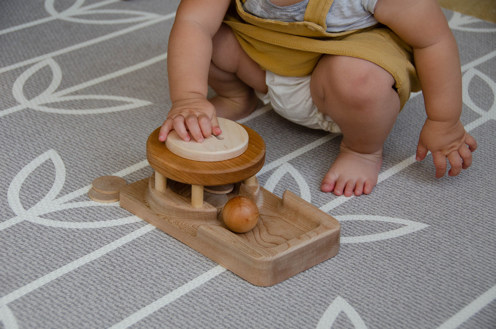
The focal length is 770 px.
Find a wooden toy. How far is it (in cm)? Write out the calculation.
Position in the image: (203, 212)
Endpoints: (130, 184), (334, 255)
Size in the image = √((334 - 130)² + (255 - 184)²) = 216 px
True size ≈ 22.4 cm
Distance = focal length × true size / size in the image = 770 × 22.4 / 216 = 79.9 cm
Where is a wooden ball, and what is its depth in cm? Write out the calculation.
Position in the image: (240, 214)
Endpoints: (231, 230), (249, 198)
Size in the image = √((249 - 231)² + (230 - 198)²) = 37 px
True size ≈ 3.7 cm
Distance = focal length × true size / size in the image = 770 × 3.7 / 37 = 77.0 cm
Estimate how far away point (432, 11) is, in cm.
85.6
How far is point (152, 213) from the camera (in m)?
0.824
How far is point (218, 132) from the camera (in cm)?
81.8
